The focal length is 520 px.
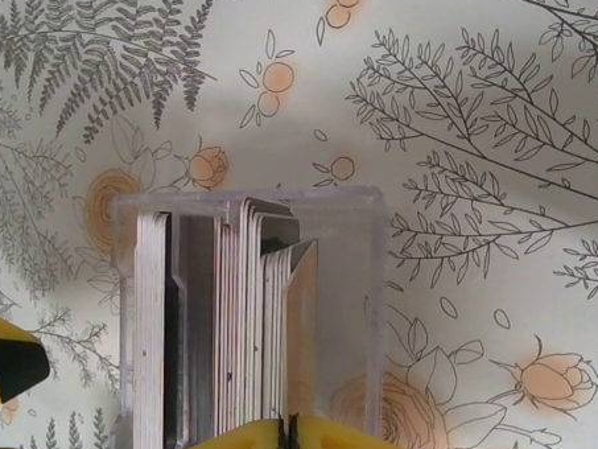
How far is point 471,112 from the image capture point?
0.157 meters

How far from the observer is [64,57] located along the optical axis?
0.817ft

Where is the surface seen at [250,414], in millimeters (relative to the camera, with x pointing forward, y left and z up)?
(125, 12, -47)

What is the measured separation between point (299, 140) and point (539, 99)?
0.078 meters

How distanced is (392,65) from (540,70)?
4.4 cm

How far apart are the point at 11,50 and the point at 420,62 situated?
222mm

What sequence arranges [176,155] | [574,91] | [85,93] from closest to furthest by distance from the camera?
[574,91] < [176,155] < [85,93]

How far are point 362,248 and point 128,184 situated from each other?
11.3 cm

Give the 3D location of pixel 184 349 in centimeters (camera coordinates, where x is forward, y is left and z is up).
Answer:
(14.1, 3.2, -3.5)

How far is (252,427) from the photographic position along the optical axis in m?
0.083

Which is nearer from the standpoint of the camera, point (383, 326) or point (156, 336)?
point (156, 336)

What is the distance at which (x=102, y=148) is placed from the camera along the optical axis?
23.5cm

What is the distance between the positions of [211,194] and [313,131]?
4.9cm

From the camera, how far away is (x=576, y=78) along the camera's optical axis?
0.474ft

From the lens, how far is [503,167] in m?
0.153

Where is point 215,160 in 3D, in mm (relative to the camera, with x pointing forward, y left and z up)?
(204, 33, 25)

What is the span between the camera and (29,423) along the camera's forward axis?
261mm

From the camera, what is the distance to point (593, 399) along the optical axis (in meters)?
0.141

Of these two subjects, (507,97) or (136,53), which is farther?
(136,53)

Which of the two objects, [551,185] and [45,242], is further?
[45,242]

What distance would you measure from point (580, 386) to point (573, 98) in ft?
0.260

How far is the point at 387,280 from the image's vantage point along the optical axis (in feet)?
0.556

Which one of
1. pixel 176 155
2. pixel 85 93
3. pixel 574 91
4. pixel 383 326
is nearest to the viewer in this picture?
pixel 574 91
